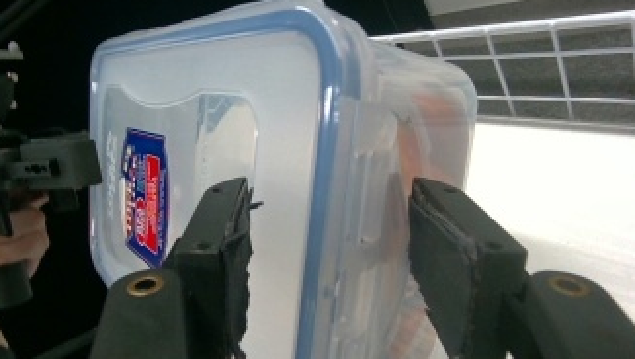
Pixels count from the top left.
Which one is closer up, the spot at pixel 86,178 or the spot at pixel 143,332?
spot at pixel 143,332
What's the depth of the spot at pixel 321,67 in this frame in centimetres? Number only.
9.2
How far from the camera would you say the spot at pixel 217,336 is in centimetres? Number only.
7.3
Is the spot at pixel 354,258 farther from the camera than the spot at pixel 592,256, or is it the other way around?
spot at pixel 592,256
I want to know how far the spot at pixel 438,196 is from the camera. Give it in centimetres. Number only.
9.3
